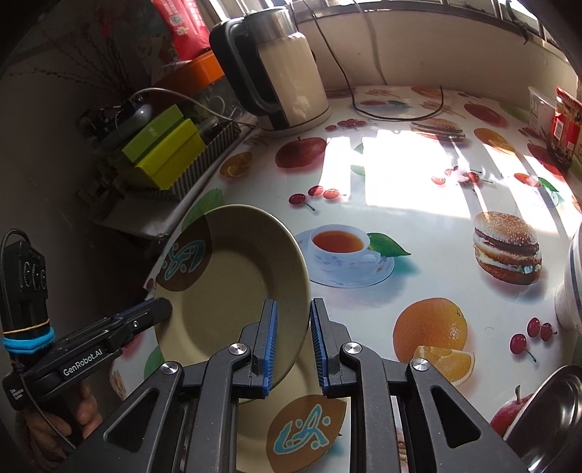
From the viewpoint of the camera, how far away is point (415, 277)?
0.169 metres

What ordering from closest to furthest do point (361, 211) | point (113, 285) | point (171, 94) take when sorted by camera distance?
1. point (361, 211)
2. point (171, 94)
3. point (113, 285)

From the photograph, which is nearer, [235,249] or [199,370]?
[199,370]

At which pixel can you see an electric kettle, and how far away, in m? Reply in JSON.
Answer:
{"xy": [287, 72], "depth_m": 0.272}

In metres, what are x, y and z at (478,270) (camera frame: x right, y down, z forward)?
(0.166, 0.020, 0.146)

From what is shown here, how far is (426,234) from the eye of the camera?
7.25 inches

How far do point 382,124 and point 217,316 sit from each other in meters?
0.351

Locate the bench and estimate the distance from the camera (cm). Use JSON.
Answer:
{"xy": [400, 189], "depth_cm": 22.1}

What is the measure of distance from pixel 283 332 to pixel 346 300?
81 millimetres

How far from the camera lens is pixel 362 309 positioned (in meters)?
0.173

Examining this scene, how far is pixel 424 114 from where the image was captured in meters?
0.284

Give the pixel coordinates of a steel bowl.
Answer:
(546, 411)

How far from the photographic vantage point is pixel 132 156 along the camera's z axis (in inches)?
13.04

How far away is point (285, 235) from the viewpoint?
140 mm

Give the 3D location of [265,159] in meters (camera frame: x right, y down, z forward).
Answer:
(-0.041, -0.144, 0.343)

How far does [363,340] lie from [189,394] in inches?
5.38

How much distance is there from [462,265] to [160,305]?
258mm

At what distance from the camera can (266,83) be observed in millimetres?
276

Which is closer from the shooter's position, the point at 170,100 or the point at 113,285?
the point at 170,100

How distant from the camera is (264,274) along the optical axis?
0.472ft
